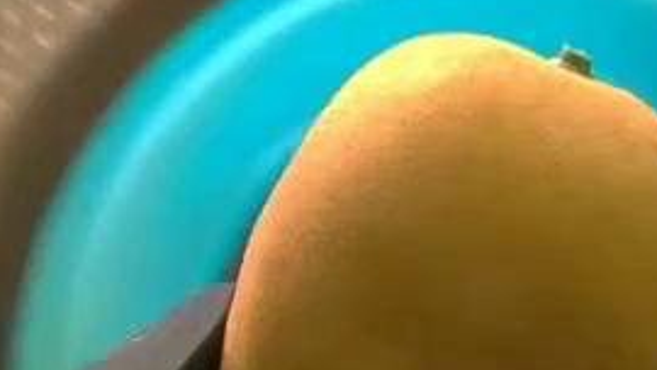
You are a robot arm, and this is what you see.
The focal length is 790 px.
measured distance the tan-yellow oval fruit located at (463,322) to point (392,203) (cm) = 1.3
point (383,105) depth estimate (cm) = 7.5
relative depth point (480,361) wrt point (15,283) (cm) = -8.3
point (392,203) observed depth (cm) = 7.3
